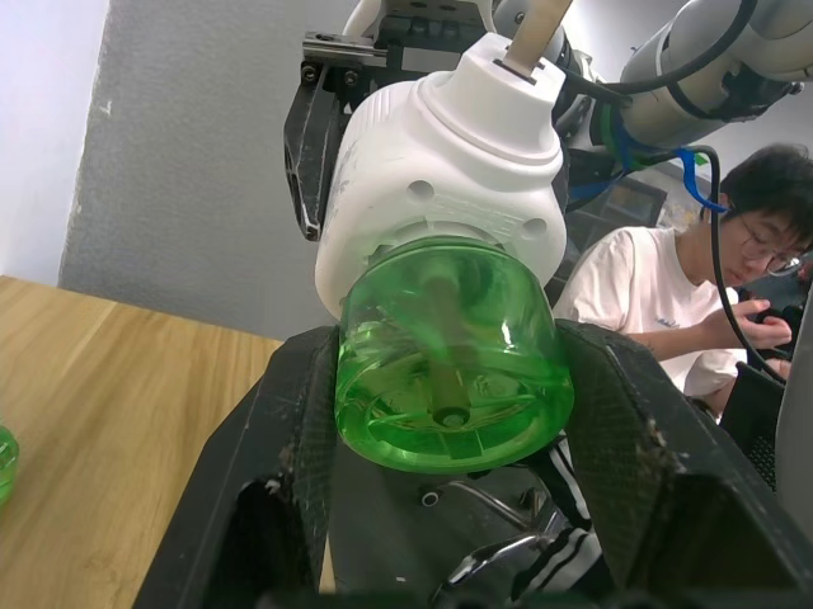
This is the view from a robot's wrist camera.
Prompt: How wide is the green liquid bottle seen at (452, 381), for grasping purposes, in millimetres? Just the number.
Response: 38

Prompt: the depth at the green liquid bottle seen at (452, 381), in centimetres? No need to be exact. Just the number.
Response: 8

